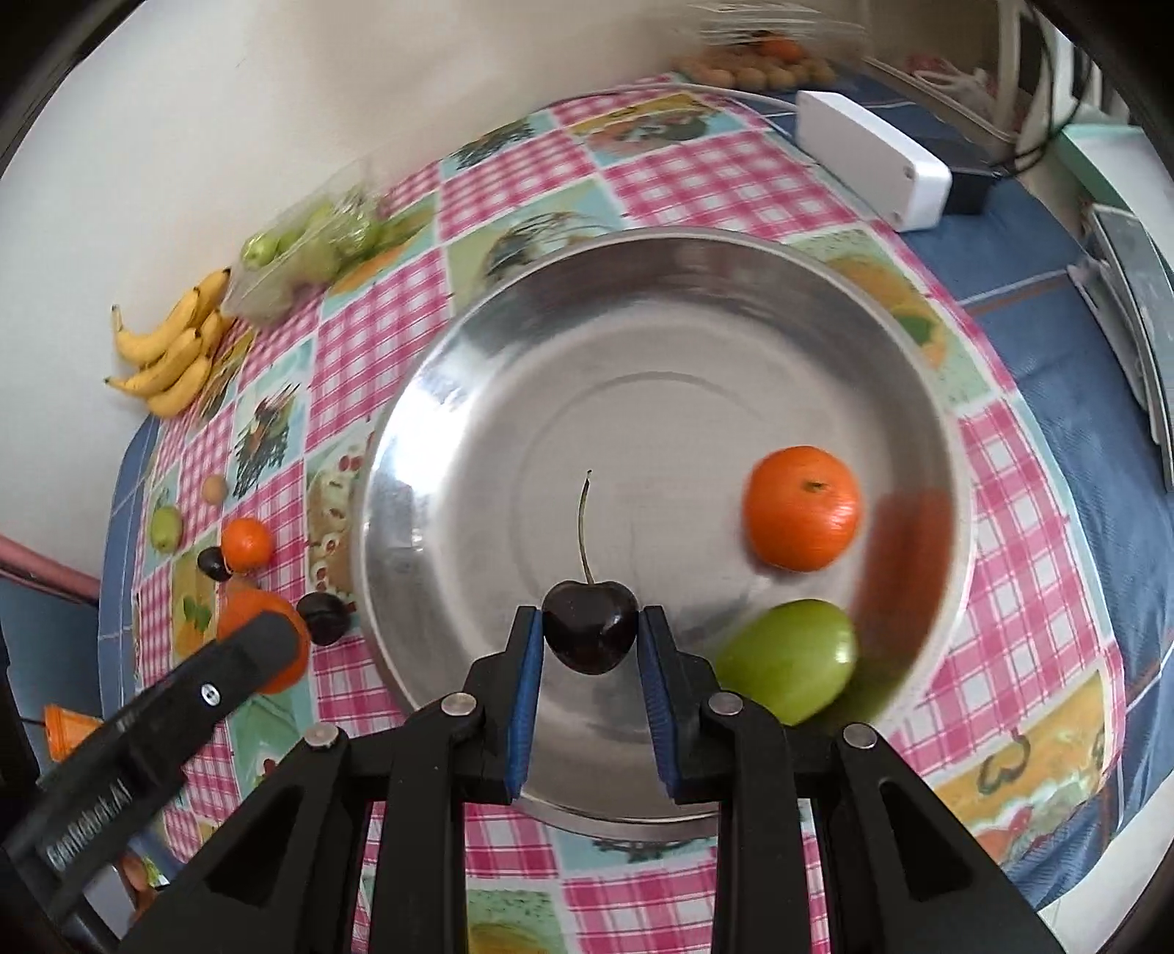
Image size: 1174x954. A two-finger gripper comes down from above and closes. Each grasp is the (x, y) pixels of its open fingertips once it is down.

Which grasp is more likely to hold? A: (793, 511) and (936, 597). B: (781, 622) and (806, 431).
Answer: B

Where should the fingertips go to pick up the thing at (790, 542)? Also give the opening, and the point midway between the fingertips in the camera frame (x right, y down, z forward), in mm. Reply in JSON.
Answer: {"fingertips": [[717, 480], [869, 562]], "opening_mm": 62, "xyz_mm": [71, 6, 140]}

